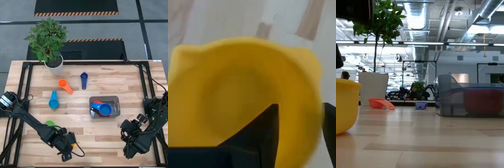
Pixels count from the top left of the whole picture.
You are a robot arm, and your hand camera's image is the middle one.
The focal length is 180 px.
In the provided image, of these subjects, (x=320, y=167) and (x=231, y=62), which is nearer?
(x=231, y=62)

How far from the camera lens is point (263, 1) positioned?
0.415 feet

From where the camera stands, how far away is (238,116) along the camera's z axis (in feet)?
0.40

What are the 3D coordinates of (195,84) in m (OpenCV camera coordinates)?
(-0.032, 0.000, 0.112)

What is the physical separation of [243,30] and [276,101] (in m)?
0.05

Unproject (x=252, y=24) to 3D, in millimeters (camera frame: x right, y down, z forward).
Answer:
(0, -42, 126)

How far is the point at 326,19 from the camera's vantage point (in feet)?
0.43

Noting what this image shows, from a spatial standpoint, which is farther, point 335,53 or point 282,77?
point 335,53

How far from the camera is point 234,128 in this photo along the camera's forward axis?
12.3cm

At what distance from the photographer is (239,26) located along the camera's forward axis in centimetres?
12.6

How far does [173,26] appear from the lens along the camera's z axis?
121 mm

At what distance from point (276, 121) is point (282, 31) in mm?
72

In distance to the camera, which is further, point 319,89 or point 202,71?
point 319,89

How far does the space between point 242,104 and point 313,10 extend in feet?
0.29

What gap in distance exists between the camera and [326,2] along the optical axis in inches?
5.19

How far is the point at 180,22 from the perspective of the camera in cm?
12.2

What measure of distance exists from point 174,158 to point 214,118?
0.08 m
